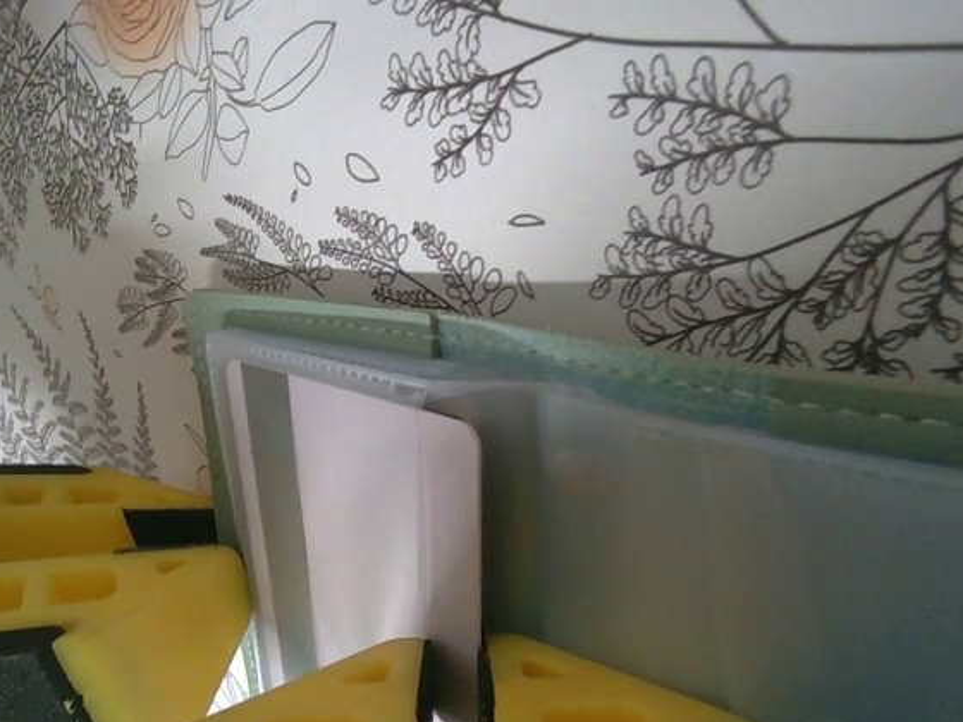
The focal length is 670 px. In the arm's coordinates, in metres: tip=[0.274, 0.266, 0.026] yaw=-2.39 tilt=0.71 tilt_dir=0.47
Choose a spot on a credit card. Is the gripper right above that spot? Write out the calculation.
Credit card: at (372, 516)
Going straight down, the gripper lands at: (453, 667)
Error right in the picture ≈ -0.015 m
Error up in the picture ≈ 0.018 m
Picture right, in the arm's axes = (cos(yaw), sin(yaw)) = (cos(-2.39), sin(-2.39)) = (-0.731, -0.683)
Picture up, in the arm's axes = (-sin(yaw), cos(yaw)) = (0.683, -0.731)
Move = error right * picture right + error up * picture up = -0.015 * (-0.731, -0.683) + 0.018 * (0.683, -0.731) = (0.023, -0.003) m
Goal = tip + move = (0.274, 0.266) + (0.023, -0.003) = (0.297, 0.263) m
Length of the move = sqrt(0.023^2 + (-0.003)^2) = 0.023 m
Lined up (within 0.02 m)? 0.023 >= 0.02, so no
